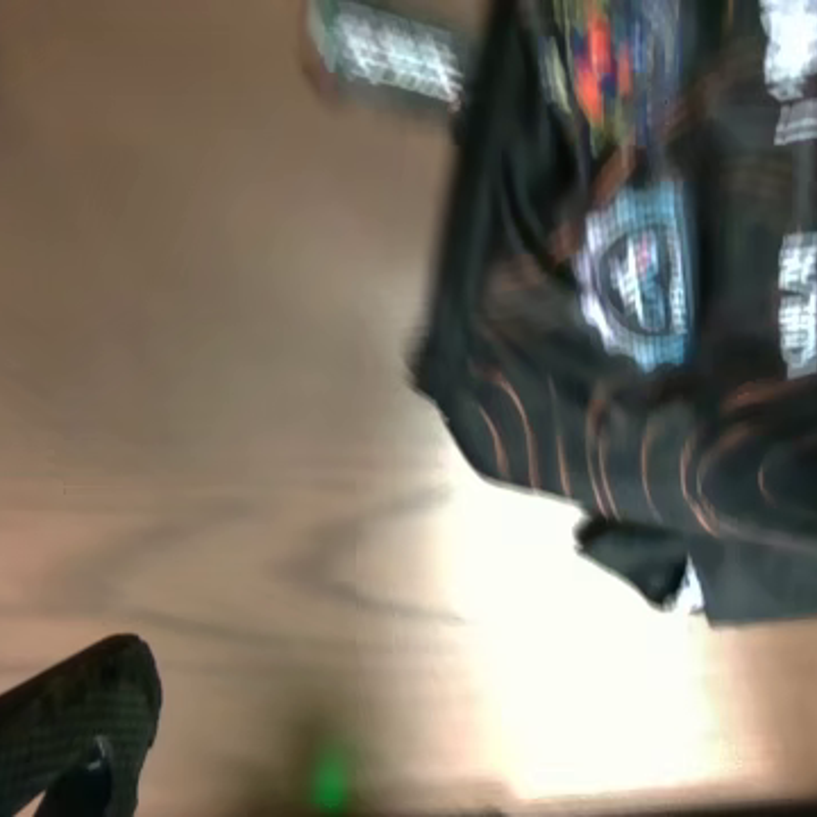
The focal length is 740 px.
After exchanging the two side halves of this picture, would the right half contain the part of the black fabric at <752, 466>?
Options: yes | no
no
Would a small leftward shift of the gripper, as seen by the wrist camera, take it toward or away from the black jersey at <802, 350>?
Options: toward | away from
away from
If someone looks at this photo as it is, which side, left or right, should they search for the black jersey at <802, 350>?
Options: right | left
right
